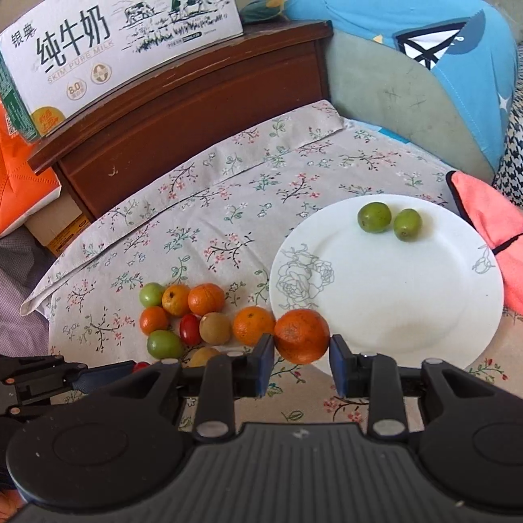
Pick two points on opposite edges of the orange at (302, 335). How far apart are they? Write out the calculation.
True size ≈ 2.7 cm
Edges: (302, 309), (302, 364)
Size in pixels = 364 − 309 = 55 px
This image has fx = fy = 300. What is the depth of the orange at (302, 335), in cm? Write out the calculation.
Depth = focal length × true size / size in pixels = 300 × 2.7 / 55 = 14.7 cm
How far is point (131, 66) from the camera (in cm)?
30.2
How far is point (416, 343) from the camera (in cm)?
21.4
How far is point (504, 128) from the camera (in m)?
0.281
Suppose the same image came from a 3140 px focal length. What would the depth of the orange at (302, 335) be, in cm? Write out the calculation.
Depth = focal length × true size / size in pixels = 3140 × 2.7 / 55 = 154.1 cm
